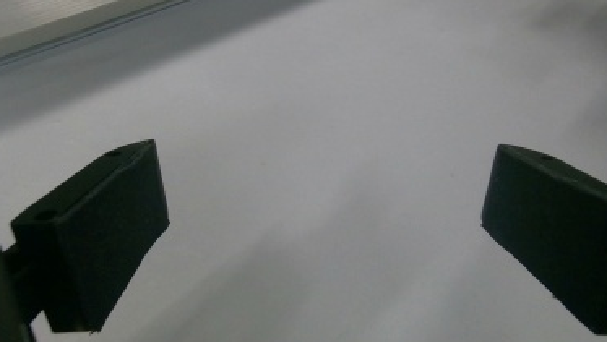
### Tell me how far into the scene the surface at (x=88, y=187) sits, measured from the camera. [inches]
2.7 inches

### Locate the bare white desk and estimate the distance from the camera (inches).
(x=338, y=133), 7.2 inches

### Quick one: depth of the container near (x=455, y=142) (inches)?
container not visible

